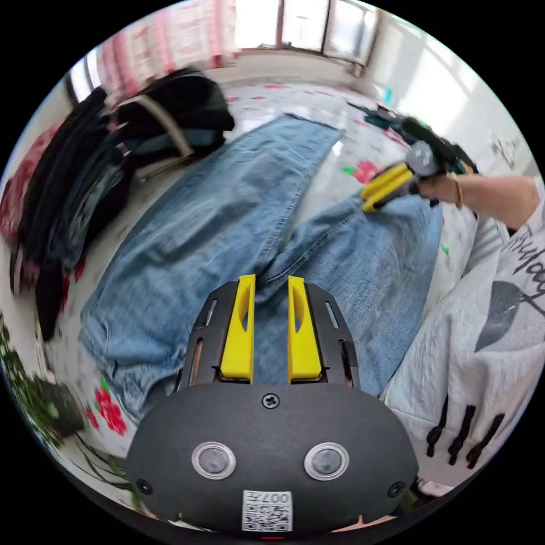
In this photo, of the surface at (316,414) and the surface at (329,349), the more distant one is the surface at (329,349).
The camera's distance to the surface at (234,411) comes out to 1.7 inches.
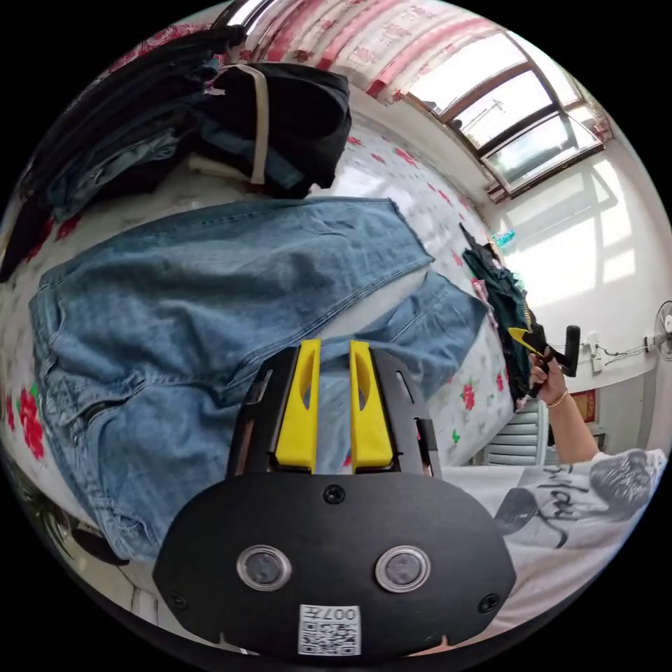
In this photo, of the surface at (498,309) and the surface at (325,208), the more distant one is the surface at (498,309).
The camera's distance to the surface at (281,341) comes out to 15.1 inches.
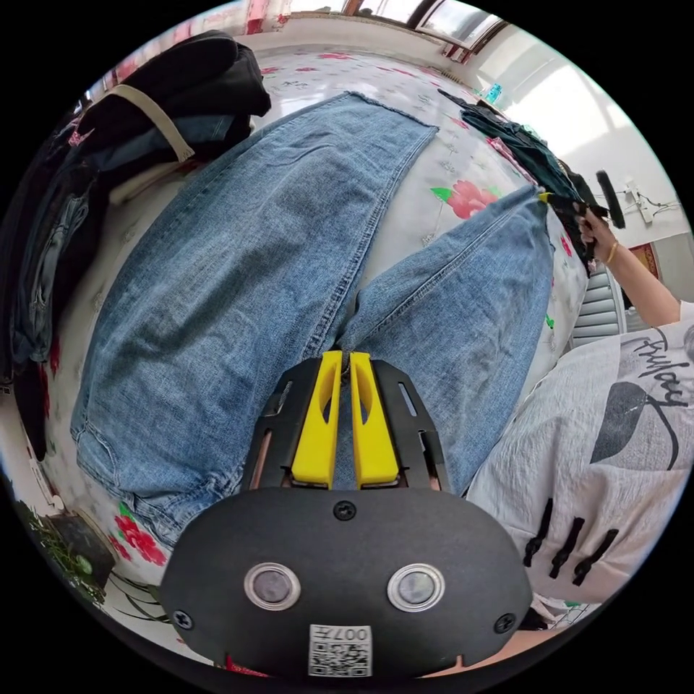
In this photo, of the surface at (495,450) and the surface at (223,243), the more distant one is the surface at (495,450).
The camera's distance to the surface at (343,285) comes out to 10.8 inches.
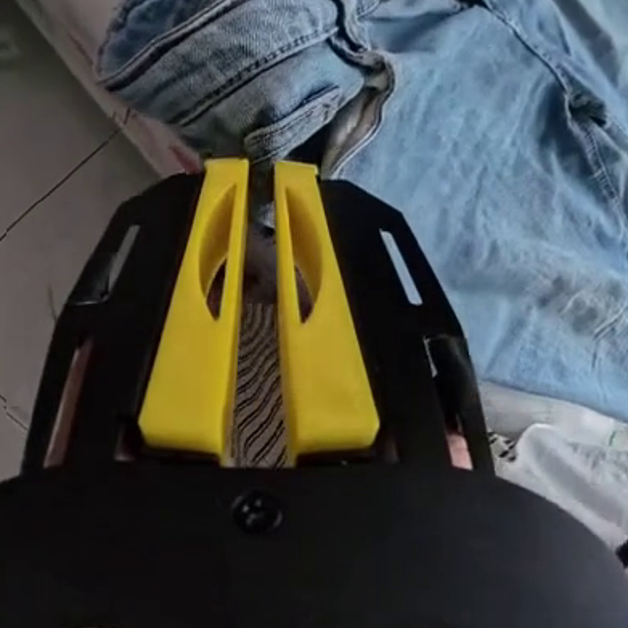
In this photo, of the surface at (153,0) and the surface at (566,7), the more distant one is the surface at (566,7).
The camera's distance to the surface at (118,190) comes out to 51.5 inches.
